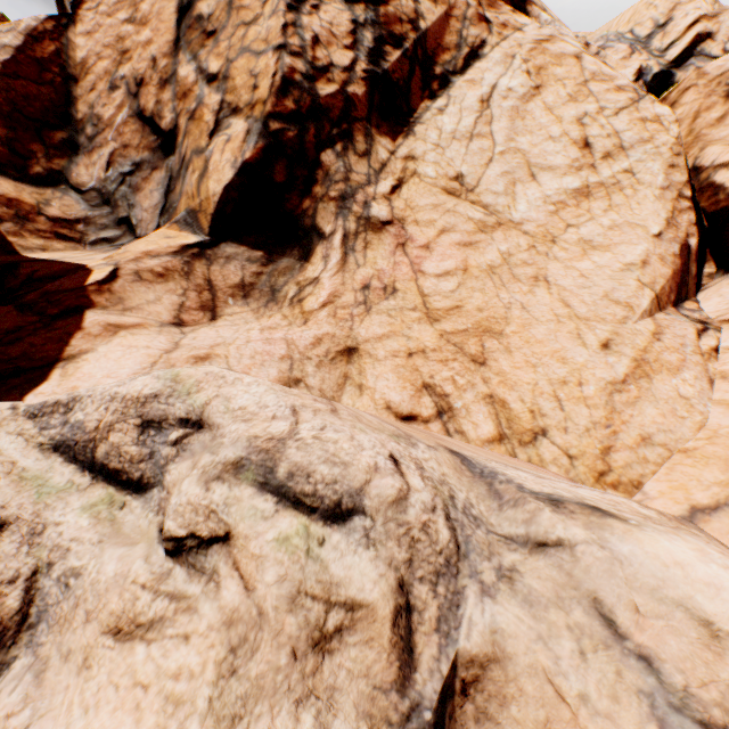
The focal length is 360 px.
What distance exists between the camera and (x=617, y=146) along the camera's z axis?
1211 centimetres

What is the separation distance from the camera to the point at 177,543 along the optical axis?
3623 millimetres

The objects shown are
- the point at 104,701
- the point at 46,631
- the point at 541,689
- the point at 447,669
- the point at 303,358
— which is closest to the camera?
the point at 541,689

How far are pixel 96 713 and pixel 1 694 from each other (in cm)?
142

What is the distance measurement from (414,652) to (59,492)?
177 inches

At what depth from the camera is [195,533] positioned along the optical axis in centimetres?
362

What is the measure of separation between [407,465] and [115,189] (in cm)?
1526

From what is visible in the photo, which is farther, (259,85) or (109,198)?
(109,198)

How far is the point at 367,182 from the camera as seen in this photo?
442 inches

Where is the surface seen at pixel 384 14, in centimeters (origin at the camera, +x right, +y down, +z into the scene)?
(66, -1168, 1216)

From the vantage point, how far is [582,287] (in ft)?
31.9

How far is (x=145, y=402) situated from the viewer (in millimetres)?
4777

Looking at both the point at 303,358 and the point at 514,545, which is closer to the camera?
the point at 514,545

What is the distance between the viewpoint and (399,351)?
8.78m

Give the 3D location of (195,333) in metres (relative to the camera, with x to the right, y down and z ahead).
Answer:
(-4.00, -0.74, 8.62)

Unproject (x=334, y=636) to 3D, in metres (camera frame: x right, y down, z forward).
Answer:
(-0.24, 2.12, 2.84)

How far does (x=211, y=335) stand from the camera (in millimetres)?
8594

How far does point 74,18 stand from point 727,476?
24435mm

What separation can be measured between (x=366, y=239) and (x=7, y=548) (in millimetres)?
9452

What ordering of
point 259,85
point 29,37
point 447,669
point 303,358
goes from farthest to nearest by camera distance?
point 29,37, point 259,85, point 303,358, point 447,669

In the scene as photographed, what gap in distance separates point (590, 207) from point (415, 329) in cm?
738

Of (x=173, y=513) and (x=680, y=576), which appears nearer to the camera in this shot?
(x=680, y=576)

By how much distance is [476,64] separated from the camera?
13195 millimetres
